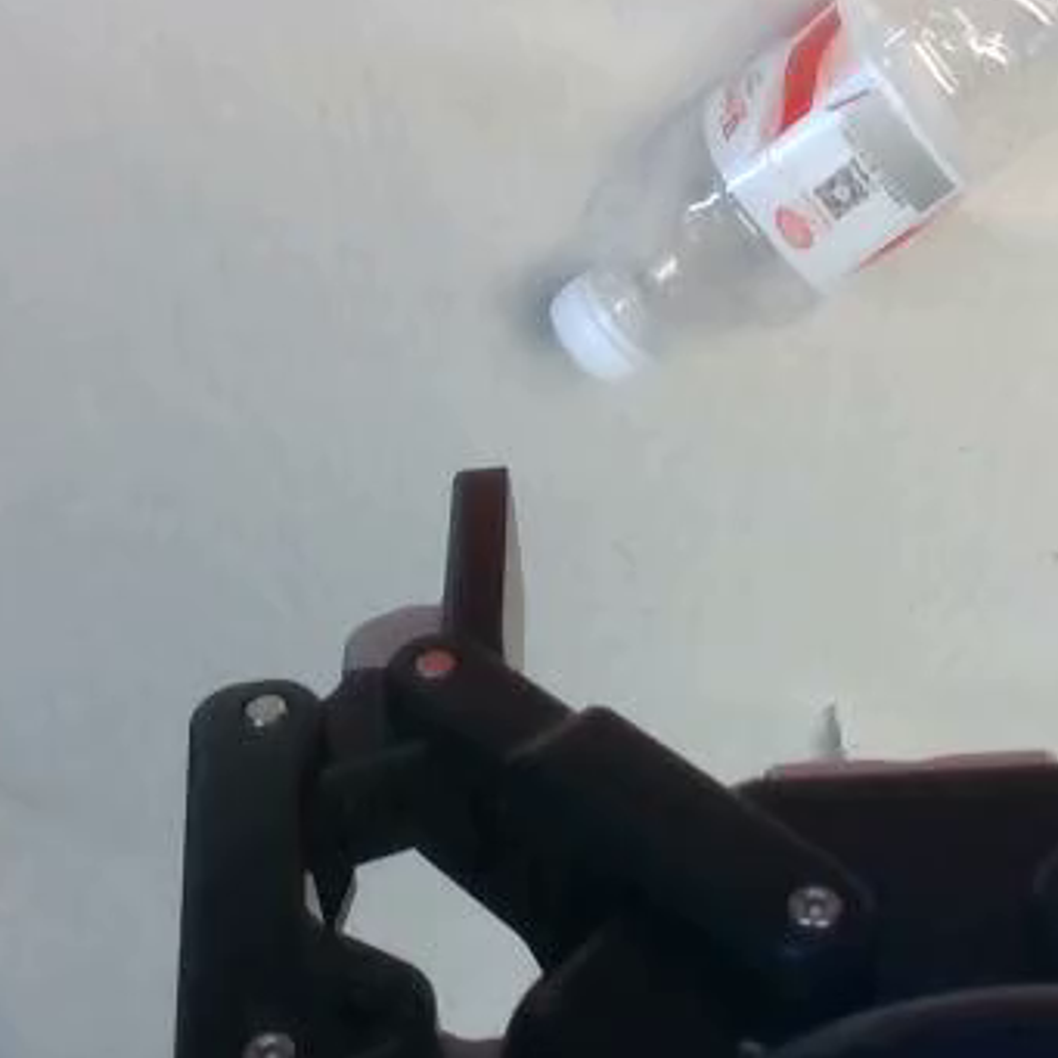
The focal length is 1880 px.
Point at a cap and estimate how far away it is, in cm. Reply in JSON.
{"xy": [587, 324], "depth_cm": 54.6}
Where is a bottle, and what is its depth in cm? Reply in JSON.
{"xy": [808, 162], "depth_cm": 49.6}
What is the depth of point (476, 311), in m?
0.592
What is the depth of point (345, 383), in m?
0.610
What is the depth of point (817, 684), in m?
0.697
